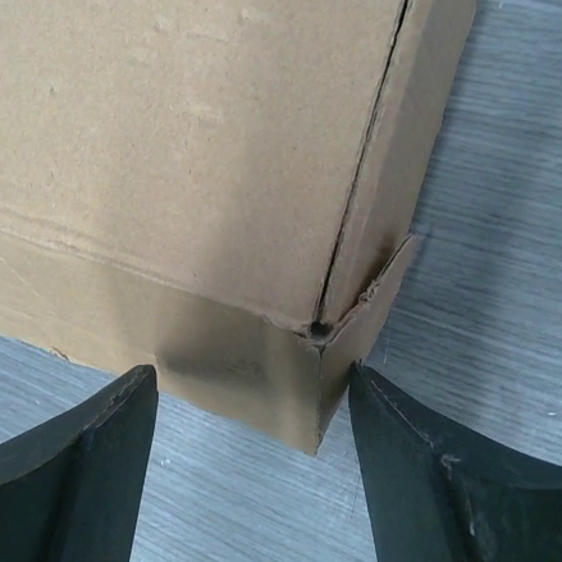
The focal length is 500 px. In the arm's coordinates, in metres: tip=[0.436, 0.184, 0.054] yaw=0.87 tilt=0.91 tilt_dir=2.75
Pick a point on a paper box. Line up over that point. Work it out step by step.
Paper box: pixel (135, 128)
Spot straight below the gripper: (248, 373)
Offset right in the picture ≈ -0.015 m
Offset up in the picture ≈ 0.063 m
Picture right, in the arm's axes = (cos(yaw), sin(yaw)) = (cos(0.87), sin(0.87)) = (0.645, 0.764)
Picture up, in the arm's axes = (-sin(yaw), cos(yaw)) = (-0.764, 0.645)
Move = offset right × picture right + offset up × picture up = -0.015 × (0.645, 0.764) + 0.063 × (-0.764, 0.645) = (-0.058, 0.029) m
Goal = tip + move = (0.436, 0.184) + (-0.058, 0.029) = (0.378, 0.213) m
Distance to move = √((-0.058)² + 0.029²) = 0.065 m
Lined up to begin with (within 0.02 m)? 0.065 ≥ 0.02, so no
